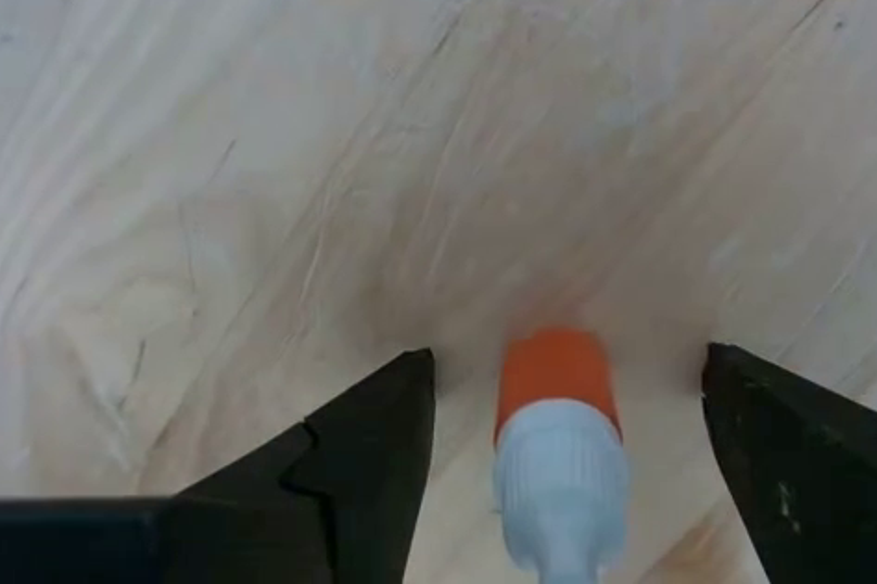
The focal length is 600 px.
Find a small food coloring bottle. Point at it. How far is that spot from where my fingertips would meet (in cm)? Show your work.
Where the fingertips would meet: pixel (565, 361), depth ≈ 11.0 cm
Small food coloring bottle: pixel (557, 388), depth ≈ 8.9 cm
Forward = object depth - fingertip depth = 8.9 - 11.0 = -2.1 cm
Right of the fingertips ≈ -0.3 cm
Down from the fingertips ≈ 0.0 cm
Distance = sqrt(forward^2 + right^2 + down^2) = sqrt((-2.1)^2 + (-0.3)^2 + 0.0^2) = 2.1 cm
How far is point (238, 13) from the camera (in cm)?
9.4
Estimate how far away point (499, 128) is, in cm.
9.9
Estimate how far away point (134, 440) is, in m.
0.115
